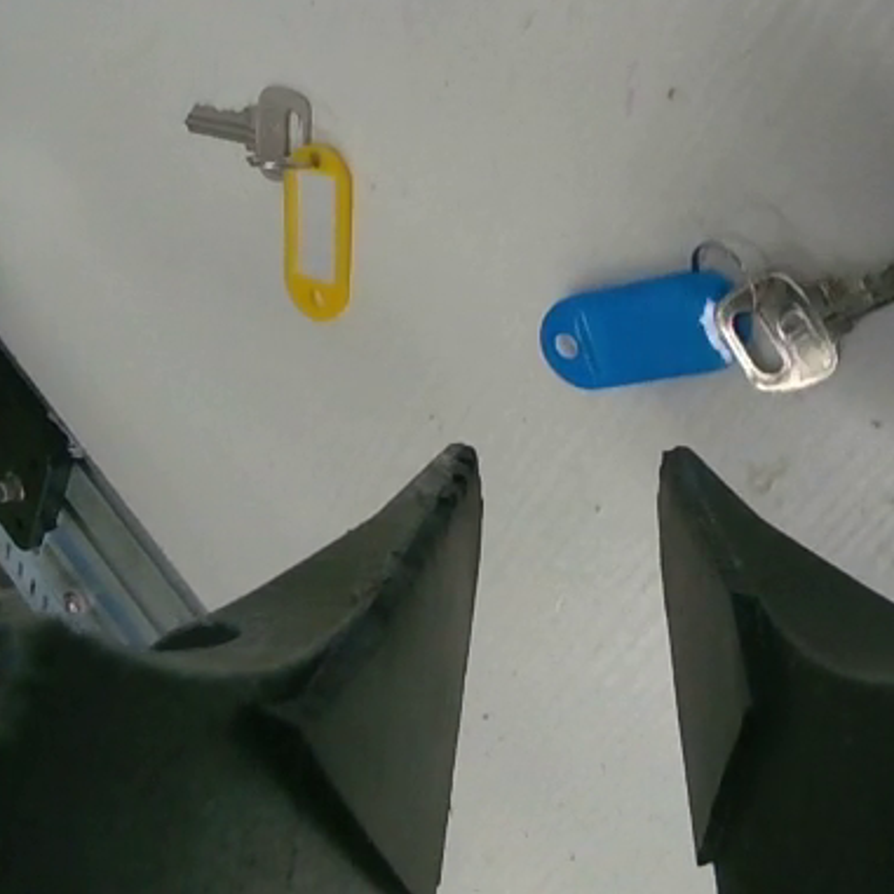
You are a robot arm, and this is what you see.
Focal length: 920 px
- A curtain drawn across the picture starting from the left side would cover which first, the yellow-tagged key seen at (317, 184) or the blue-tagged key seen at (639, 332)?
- The yellow-tagged key.
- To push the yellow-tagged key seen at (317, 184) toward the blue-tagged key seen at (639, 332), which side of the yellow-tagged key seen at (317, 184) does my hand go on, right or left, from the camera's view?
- Left.
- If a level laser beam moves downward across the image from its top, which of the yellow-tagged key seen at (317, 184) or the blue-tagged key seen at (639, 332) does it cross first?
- The yellow-tagged key.
